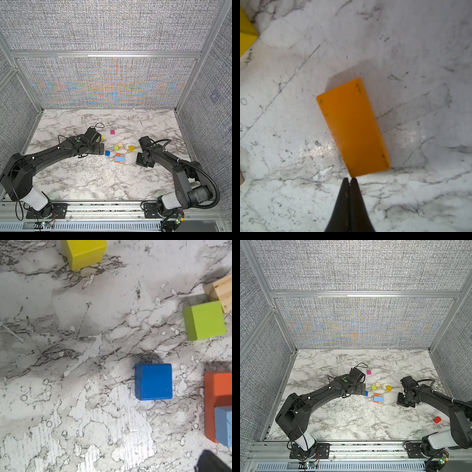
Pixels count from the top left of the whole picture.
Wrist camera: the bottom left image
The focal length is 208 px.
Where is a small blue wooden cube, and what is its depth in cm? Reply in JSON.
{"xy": [153, 381], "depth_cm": 18.2}
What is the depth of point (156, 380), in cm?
18.3
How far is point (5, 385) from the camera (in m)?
0.179
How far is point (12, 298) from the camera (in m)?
0.182
